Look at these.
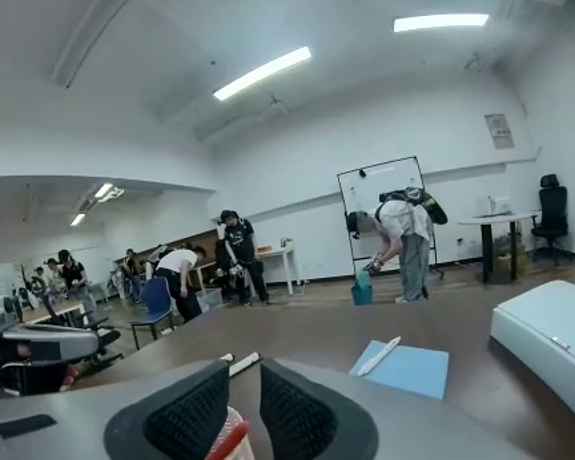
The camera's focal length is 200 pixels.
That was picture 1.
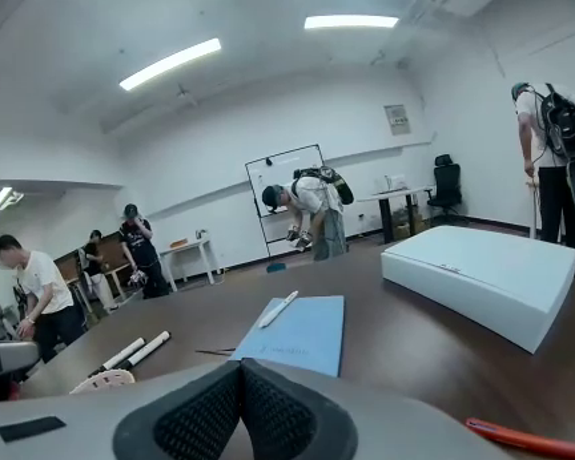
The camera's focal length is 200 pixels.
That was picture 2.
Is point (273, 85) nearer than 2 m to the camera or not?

Nope

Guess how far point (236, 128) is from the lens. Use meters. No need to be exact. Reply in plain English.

Point (236, 128) has a depth from the camera of 3.1 m.

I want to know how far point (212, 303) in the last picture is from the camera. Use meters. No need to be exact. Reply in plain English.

The z-distance from the camera to point (212, 303) in the last picture is 0.5 m.

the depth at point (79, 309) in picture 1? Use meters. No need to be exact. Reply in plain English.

The range from the camera to point (79, 309) in picture 1 is 1.5 m.

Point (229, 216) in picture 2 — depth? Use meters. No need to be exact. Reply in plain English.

Point (229, 216) in picture 2 sits 3.3 m from the camera.

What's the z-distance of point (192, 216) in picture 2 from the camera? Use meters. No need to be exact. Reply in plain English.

By my estimate, point (192, 216) in picture 2 is 3.2 m from the camera.

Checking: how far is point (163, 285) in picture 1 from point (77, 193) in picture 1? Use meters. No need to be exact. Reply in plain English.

The distance separating point (163, 285) in picture 1 and point (77, 193) in picture 1 is roughly 3.9 m.

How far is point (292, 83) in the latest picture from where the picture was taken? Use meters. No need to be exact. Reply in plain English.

The range from the camera to point (292, 83) in the latest picture is 3.1 m.

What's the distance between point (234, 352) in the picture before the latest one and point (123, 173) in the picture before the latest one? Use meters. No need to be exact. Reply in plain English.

A string stretched from point (234, 352) in the picture before the latest one to point (123, 173) in the picture before the latest one would measure 2.7 m.

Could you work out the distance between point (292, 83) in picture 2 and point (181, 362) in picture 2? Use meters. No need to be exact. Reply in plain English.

The distance from point (292, 83) in picture 2 to point (181, 362) in picture 2 is 4.0 m.

